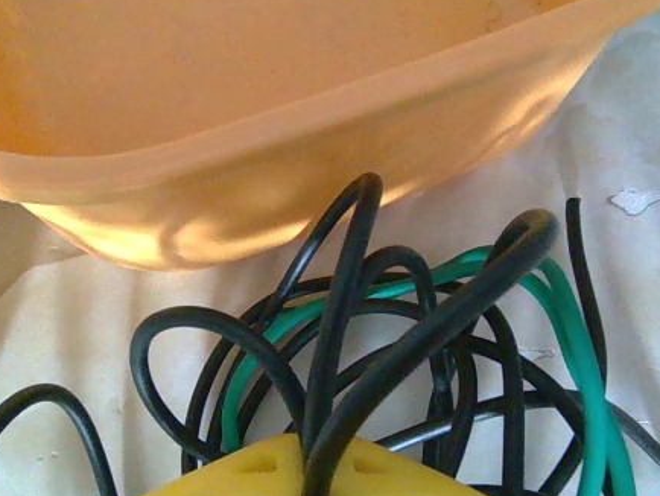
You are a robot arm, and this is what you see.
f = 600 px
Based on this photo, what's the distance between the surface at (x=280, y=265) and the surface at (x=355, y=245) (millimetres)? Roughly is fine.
60 mm
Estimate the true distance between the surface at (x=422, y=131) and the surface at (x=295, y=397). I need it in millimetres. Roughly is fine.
53 mm
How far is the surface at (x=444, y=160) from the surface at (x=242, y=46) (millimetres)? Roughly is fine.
71 mm
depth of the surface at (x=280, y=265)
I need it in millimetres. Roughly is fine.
145 mm
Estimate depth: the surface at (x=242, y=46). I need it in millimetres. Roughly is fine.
169 mm
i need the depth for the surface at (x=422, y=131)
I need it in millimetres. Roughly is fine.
112 mm
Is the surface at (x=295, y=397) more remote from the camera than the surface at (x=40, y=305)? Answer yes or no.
No
